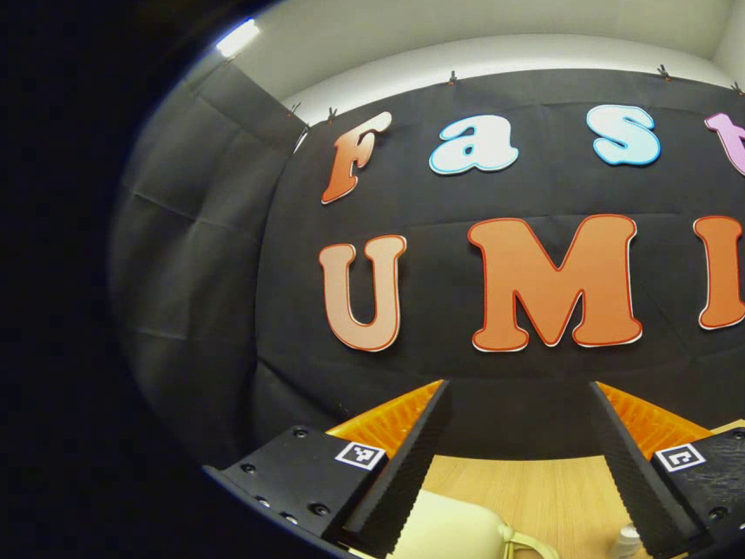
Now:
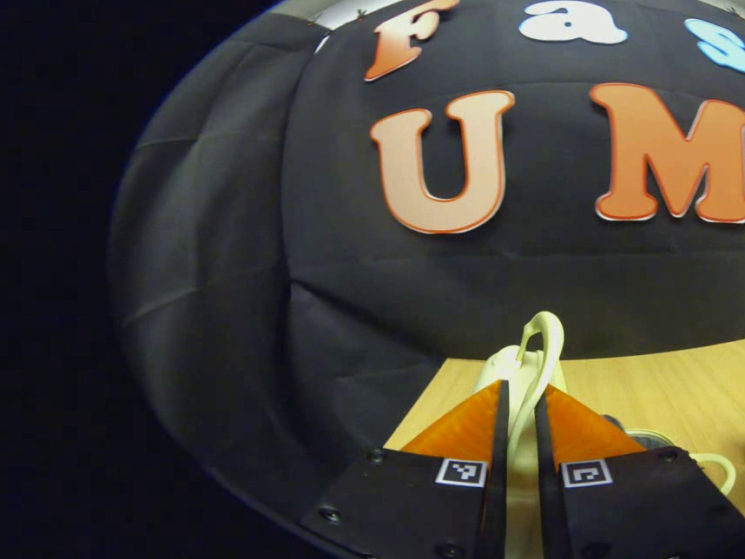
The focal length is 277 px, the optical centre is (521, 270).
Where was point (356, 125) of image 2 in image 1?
[312, 244]
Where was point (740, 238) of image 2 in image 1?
[635, 355]
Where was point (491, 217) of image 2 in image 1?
[392, 343]
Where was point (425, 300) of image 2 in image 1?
[352, 399]
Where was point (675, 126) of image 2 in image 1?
[546, 257]
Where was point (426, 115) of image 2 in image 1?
[352, 250]
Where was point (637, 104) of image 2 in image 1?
[509, 240]
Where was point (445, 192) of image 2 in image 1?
[363, 318]
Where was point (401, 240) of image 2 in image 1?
[337, 347]
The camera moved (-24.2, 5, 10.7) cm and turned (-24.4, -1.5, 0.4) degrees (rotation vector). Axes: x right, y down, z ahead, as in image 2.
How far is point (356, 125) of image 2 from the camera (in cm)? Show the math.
Same point in image 1: (312, 244)
Lens distortion: too large to triangulate
Estimated depth ≈ 50.5 cm
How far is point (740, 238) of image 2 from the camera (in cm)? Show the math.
Same point in image 1: (635, 355)
Lens distortion: too large to triangulate
Estimated depth ≈ 50.8 cm
